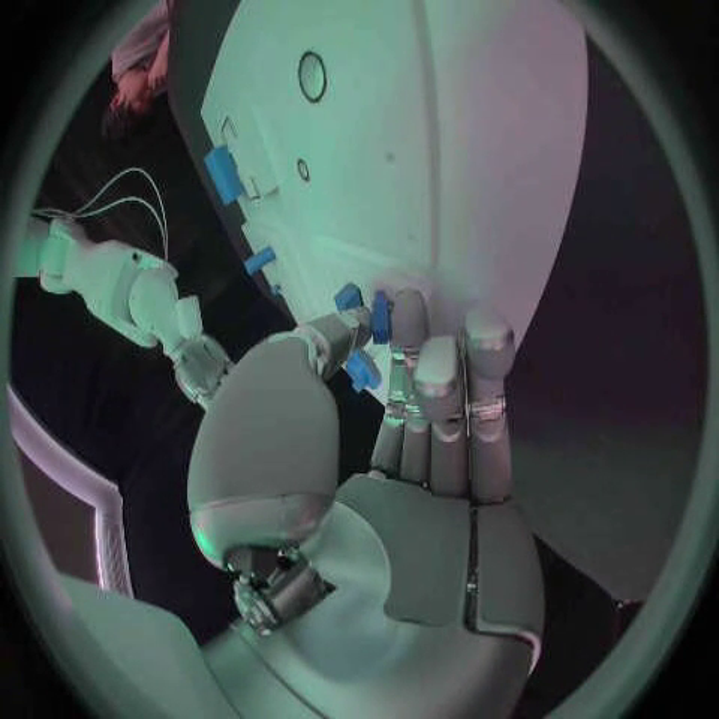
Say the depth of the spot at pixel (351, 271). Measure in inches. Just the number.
6.0

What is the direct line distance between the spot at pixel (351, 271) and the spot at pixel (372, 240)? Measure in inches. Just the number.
1.5

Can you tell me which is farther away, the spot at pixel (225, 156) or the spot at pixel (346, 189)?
spot at pixel (225, 156)

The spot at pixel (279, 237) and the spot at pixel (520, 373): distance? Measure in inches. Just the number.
10.1

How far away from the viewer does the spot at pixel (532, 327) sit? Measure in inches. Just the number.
3.3

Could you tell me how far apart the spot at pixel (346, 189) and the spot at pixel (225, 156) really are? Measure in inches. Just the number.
8.5

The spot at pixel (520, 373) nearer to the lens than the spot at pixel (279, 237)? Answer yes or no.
Yes.

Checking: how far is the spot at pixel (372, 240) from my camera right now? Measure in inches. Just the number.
4.5

